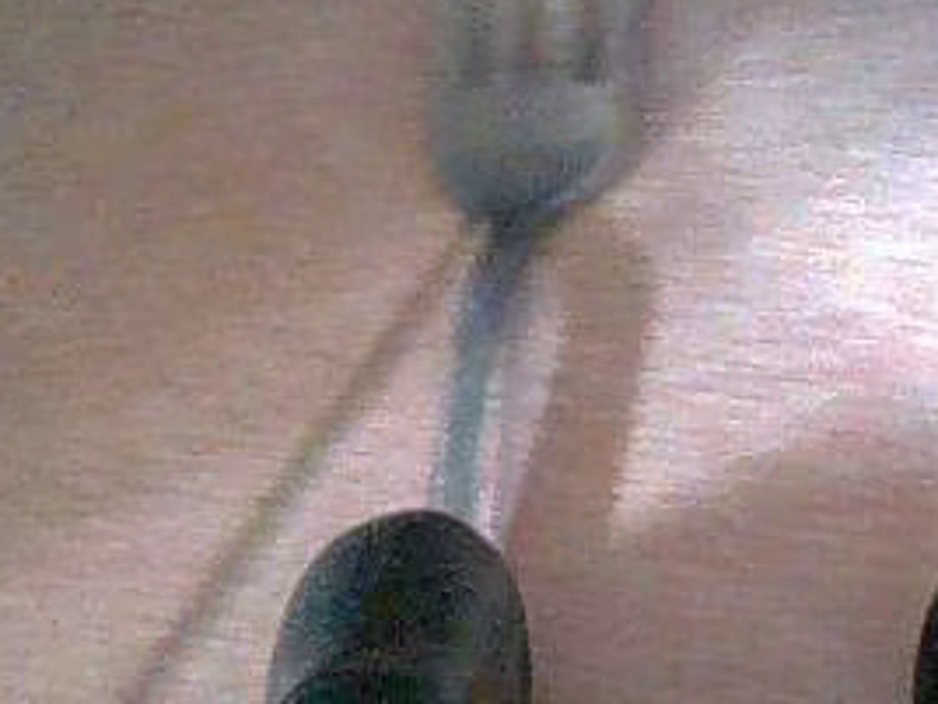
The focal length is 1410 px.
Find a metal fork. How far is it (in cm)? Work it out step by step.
Pixel: (537, 78)
Opposite edges: (435, 112), (631, 112)
Size in pixels = 631 - 435 = 196 px
Actual size ~ 2.1 cm
Depth = focal length * actual size / size in pixels = 1410 * 2.1 / 196 = 15.1 cm
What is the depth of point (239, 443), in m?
0.122
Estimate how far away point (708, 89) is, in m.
0.144
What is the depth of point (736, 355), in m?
0.123
